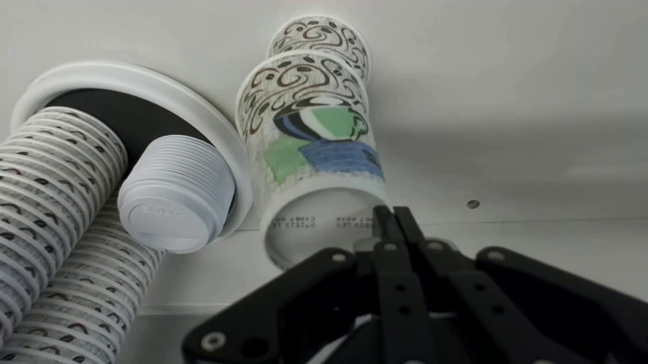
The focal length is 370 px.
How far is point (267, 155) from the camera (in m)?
0.171
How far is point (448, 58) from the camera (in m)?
0.305
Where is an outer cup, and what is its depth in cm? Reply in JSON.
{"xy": [302, 107], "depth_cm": 18.1}
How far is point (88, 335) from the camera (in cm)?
28.4
